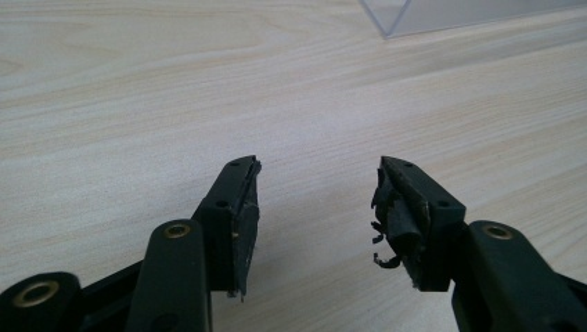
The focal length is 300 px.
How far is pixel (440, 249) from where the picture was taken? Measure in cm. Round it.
~8 cm.
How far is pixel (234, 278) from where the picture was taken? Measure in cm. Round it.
~8 cm.
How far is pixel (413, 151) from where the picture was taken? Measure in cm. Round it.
~17 cm.
